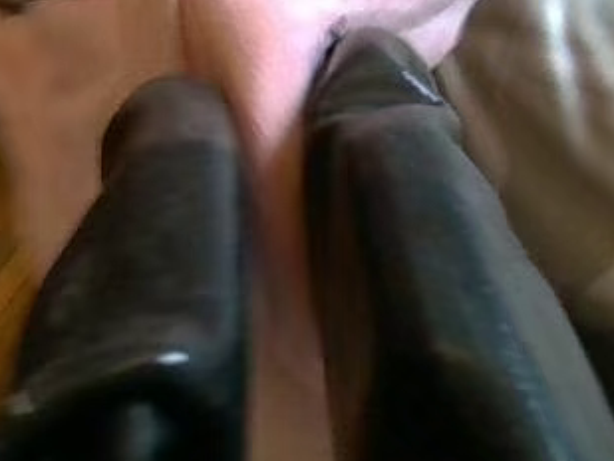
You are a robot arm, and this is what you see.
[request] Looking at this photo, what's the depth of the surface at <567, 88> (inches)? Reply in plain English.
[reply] Roughly 14.5 inches.
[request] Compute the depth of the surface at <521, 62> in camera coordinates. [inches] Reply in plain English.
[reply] The surface at <521, 62> sits about 14.4 inches away.
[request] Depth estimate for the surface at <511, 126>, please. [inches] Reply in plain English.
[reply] I'd say 15.3 inches.
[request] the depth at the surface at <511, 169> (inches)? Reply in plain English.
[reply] Close to 16.1 inches.
